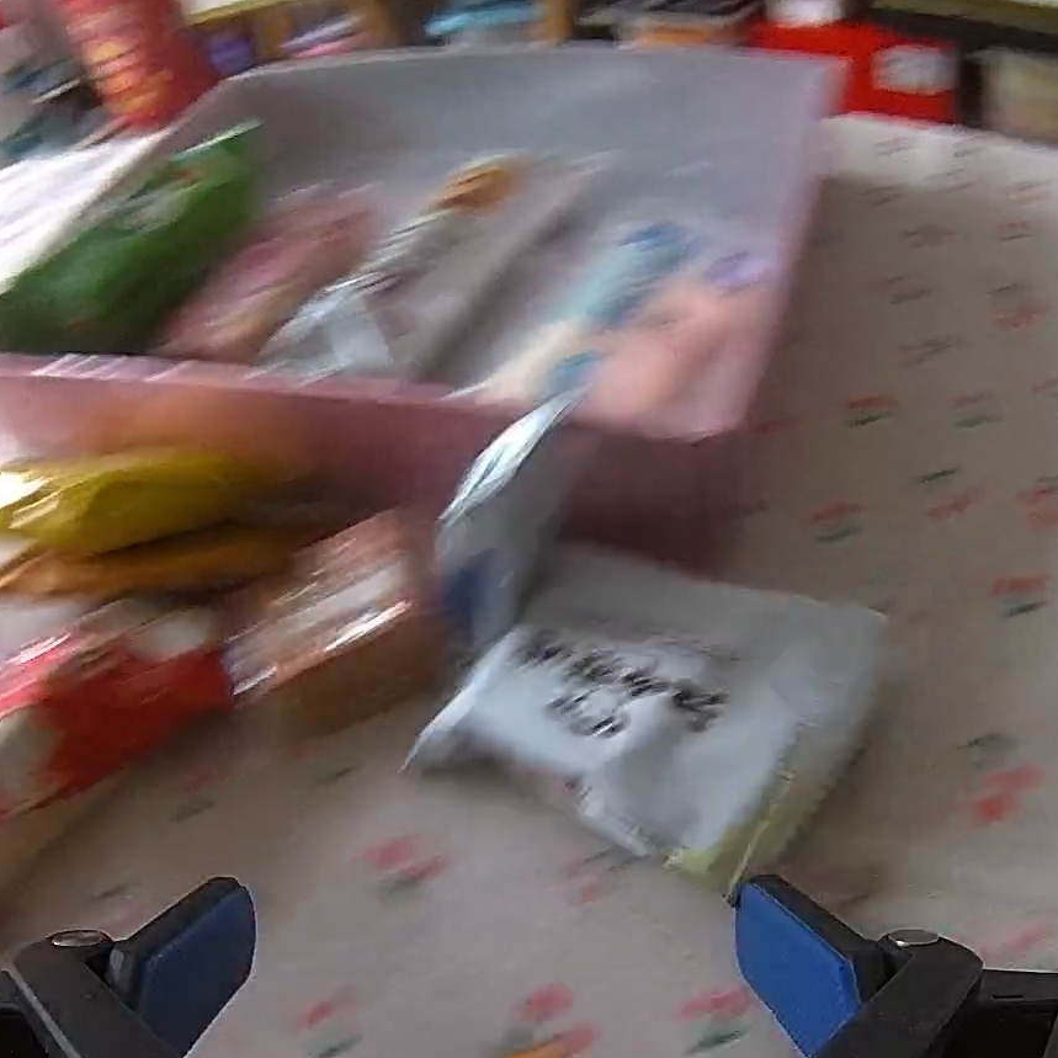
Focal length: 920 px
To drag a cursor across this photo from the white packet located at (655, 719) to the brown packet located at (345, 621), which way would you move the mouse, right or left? left
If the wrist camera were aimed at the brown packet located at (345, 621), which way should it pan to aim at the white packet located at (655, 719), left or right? right
